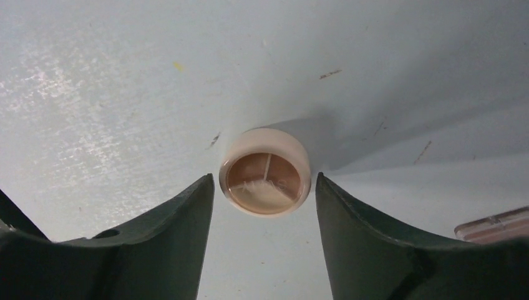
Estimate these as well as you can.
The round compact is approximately 0.05 m in width.
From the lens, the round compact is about 0.14 m away.
